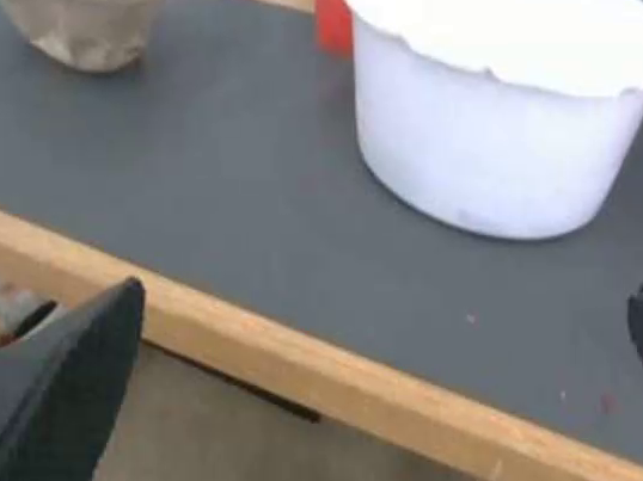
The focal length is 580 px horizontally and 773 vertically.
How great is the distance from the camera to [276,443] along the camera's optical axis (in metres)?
1.254

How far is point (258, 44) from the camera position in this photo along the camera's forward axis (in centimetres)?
59.0

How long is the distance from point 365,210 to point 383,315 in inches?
3.42

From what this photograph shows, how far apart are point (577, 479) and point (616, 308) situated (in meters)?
0.118

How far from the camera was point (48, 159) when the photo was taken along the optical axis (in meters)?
0.402

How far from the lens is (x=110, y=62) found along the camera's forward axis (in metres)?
0.497

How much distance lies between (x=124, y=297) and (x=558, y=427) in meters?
0.226

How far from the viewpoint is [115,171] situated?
0.400m

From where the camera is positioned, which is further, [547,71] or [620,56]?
[547,71]

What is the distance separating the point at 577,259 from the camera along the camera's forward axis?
375 mm

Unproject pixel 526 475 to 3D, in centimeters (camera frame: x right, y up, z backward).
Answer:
(9.6, -8.3, -26.2)

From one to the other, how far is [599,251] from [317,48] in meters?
0.320

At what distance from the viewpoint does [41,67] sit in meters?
0.506

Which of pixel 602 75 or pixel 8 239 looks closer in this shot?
pixel 8 239

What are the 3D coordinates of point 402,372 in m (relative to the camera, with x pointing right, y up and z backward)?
(0.041, -0.051, -0.290)

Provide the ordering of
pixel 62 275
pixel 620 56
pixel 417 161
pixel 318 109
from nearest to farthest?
pixel 62 275, pixel 417 161, pixel 620 56, pixel 318 109

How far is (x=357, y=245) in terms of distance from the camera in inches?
14.32

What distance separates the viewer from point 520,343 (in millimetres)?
311

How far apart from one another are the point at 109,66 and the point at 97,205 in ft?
0.541

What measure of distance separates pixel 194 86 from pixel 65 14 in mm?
105

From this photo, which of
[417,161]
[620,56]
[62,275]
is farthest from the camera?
[620,56]

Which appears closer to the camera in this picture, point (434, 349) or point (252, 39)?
point (434, 349)

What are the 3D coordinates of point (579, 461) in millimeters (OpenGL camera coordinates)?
(118, -76, -257)
